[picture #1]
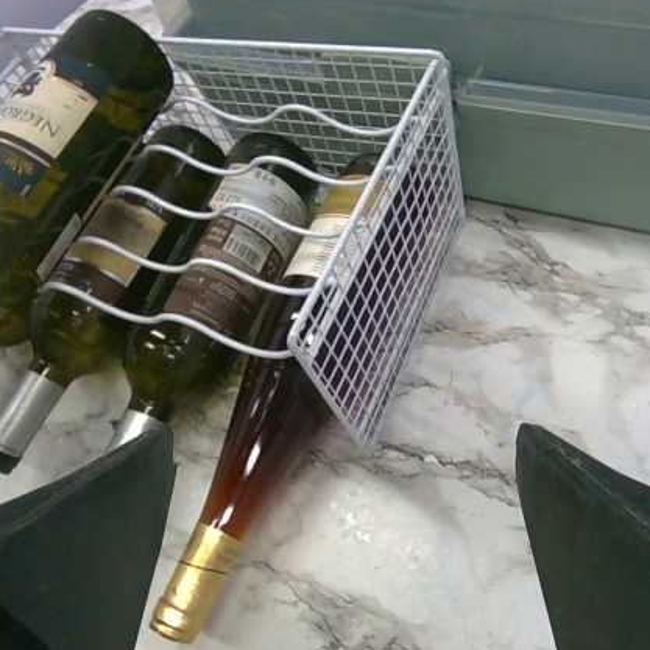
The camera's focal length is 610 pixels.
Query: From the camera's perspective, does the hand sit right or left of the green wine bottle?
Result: right
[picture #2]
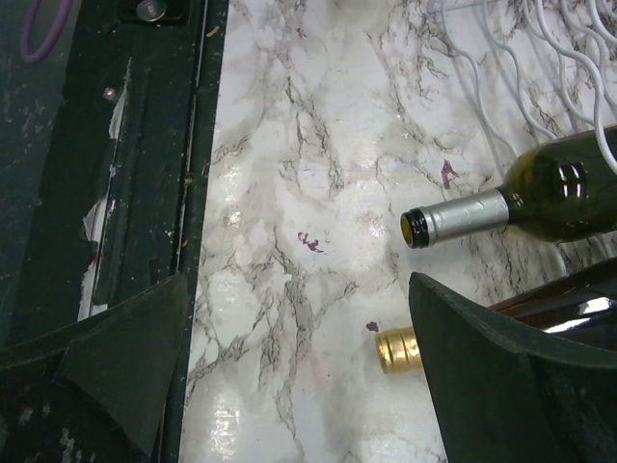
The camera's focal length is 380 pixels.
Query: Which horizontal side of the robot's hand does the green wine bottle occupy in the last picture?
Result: right
